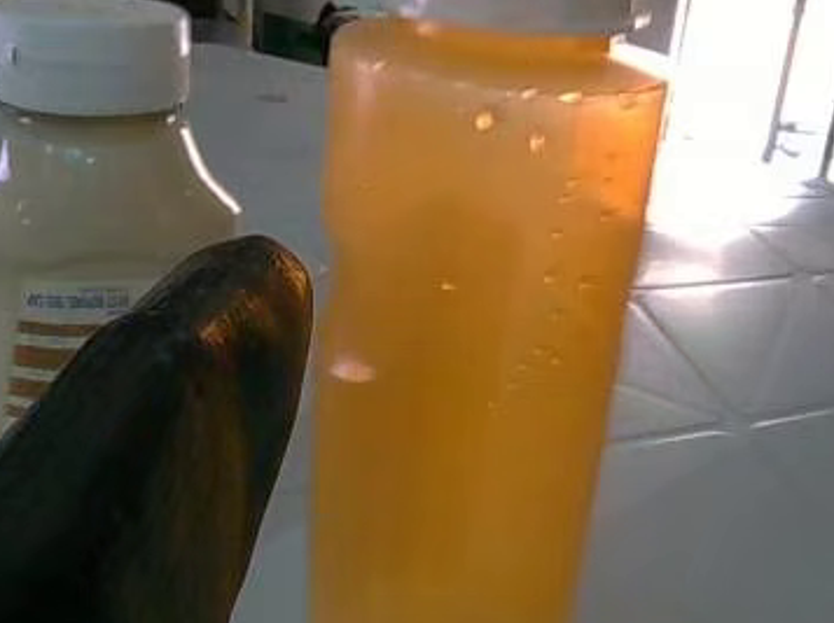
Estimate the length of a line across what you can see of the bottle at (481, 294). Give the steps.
True span ≈ 4.8 cm
Endpoints: (332, 285), (624, 303)
Span in pixels = √((624 - 332)² + (303 - 285)²) = 293 px
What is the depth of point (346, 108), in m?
0.143
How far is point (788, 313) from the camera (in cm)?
43.3
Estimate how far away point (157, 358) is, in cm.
6.9
